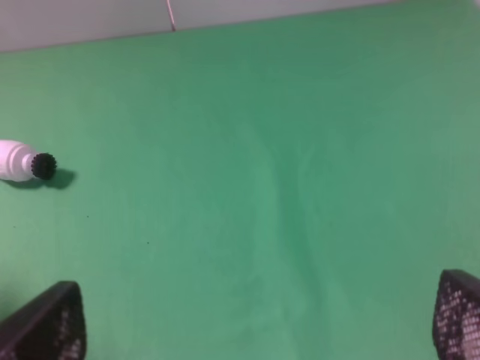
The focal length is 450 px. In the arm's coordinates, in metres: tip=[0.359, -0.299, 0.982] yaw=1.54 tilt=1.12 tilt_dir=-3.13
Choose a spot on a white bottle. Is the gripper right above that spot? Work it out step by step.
White bottle: at (19, 161)
Going straight down, the gripper lands: below the picture
Offset right in the picture ≈ -0.240 m
Offset up in the picture ≈ 0.263 m
Picture right, in the arm's axes = (cos(yaw), sin(yaw)) = (cos(1.54), sin(1.54)) = (0.031, 1.000)
Picture up, in the arm's axes = (-sin(yaw), cos(yaw)) = (-1.000, 0.031)
Move = offset right × picture right + offset up × picture up = -0.240 × (0.031, 1.000) + 0.263 × (-1.000, 0.031) = (-0.270, -0.232) m
New position = tip + move = (0.359, -0.299) + (-0.270, -0.232) = (0.089, -0.531) m
Distance to move = √((-0.270)² + (-0.232)²) = 0.356 m
Lined up (within 0.02 m)? 0.356 ≥ 0.02, so no
